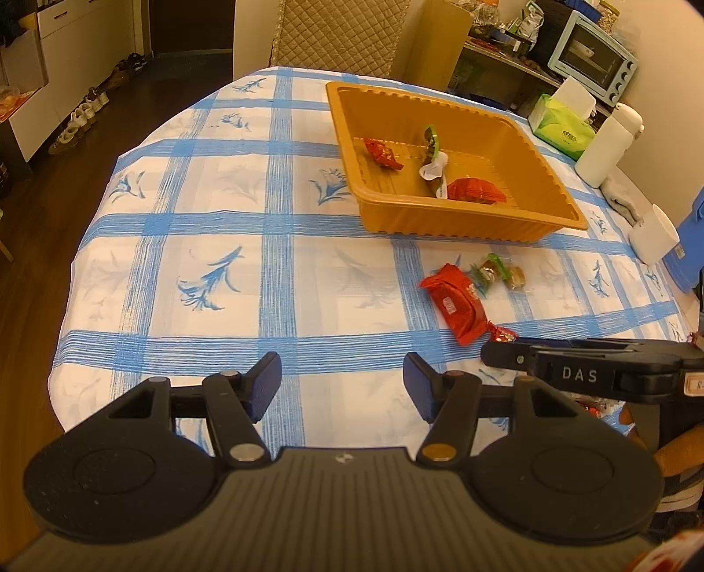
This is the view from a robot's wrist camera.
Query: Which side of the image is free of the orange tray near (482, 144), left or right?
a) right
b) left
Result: b
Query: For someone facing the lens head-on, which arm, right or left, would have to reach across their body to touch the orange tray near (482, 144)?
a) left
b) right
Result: b
